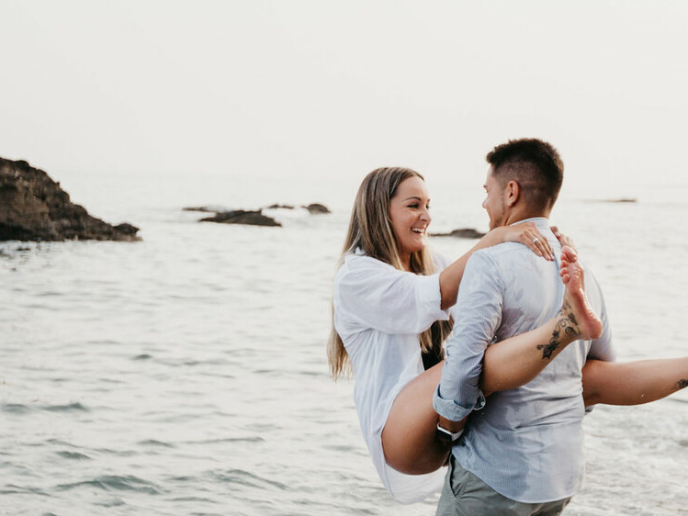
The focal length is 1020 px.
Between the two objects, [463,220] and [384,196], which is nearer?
[384,196]

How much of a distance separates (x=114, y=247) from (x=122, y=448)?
1137 inches

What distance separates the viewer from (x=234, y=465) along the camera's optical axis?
9.21 metres

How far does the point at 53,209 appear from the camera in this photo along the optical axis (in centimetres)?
4070

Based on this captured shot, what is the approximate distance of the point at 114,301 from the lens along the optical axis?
21755 mm

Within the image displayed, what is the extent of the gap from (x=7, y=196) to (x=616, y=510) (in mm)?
35040

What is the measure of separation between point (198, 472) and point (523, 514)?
5648 millimetres

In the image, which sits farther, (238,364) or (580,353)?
(238,364)

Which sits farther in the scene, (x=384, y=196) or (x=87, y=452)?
(x=87, y=452)

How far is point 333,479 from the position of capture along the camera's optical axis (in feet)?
29.0

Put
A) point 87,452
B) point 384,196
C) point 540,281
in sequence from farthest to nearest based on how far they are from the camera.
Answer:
point 87,452, point 384,196, point 540,281

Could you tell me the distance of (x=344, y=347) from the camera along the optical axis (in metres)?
4.58

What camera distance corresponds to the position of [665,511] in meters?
7.77

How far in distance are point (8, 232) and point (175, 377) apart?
90.4 ft

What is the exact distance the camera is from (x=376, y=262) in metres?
4.16

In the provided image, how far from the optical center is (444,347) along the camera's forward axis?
3953 millimetres

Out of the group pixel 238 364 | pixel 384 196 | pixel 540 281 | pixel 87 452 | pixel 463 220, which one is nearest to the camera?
pixel 540 281

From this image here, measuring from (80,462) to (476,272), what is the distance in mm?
6463

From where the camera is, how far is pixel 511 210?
3784mm

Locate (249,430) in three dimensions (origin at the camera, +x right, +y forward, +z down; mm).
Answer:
(-948, 10668, 1782)

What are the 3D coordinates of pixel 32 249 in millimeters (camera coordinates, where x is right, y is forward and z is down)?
(-10242, 36226, -216)

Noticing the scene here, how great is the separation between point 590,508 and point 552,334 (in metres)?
4.96

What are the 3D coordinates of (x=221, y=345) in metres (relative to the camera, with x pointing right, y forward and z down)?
(-1.85, 16.28, 1.39)
